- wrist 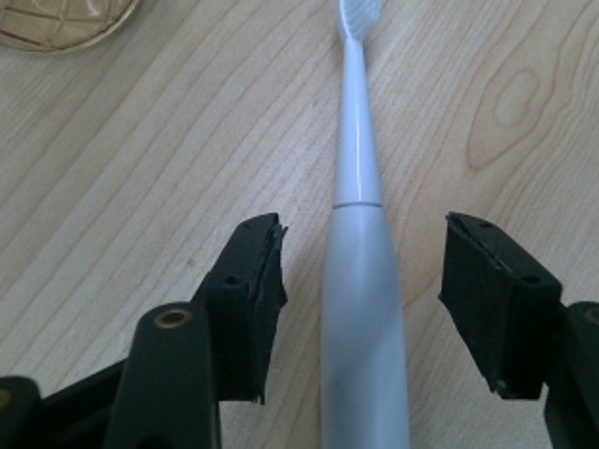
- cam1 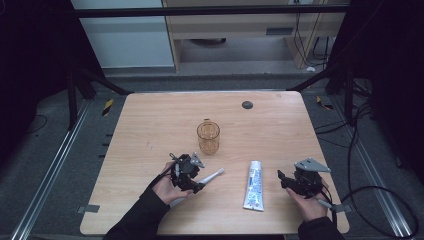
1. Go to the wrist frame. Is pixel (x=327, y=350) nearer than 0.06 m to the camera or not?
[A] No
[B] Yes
A
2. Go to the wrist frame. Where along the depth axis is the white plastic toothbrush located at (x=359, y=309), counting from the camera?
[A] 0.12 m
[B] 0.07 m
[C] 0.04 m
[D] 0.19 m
A
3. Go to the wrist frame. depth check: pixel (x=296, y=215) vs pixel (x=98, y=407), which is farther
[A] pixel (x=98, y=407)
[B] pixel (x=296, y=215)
B
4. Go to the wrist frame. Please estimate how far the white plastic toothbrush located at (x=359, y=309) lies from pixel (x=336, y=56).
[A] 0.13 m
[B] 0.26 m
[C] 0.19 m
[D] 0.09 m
D
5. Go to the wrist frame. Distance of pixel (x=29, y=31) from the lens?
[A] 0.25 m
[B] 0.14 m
B
